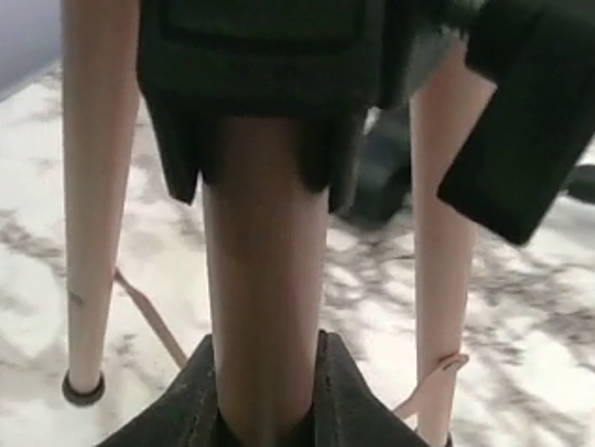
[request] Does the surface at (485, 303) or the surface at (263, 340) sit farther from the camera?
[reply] surface at (485, 303)
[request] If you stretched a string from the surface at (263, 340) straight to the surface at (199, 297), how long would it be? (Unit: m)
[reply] 0.345
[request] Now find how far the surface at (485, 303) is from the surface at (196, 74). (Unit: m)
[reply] 0.380
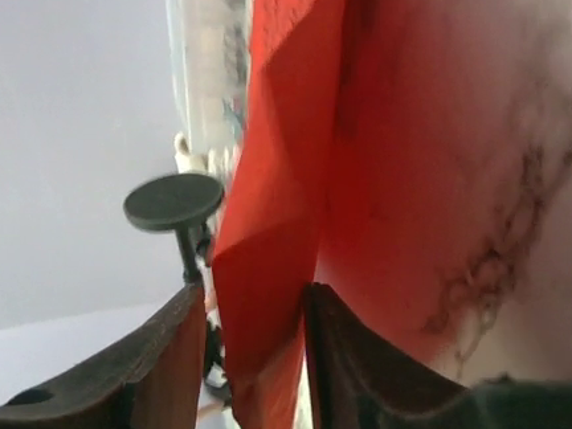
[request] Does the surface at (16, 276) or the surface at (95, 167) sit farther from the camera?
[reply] surface at (16, 276)
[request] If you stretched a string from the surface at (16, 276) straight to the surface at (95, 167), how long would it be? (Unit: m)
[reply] 0.327
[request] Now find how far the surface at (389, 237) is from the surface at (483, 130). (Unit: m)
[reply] 0.066
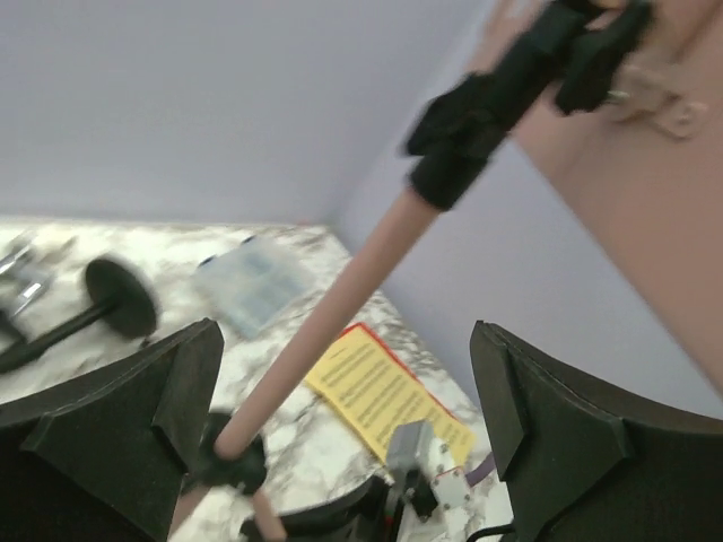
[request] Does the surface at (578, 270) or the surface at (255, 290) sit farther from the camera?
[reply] surface at (578, 270)
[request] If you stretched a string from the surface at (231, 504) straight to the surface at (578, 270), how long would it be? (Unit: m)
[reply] 0.674
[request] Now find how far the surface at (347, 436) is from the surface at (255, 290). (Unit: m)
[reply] 0.257
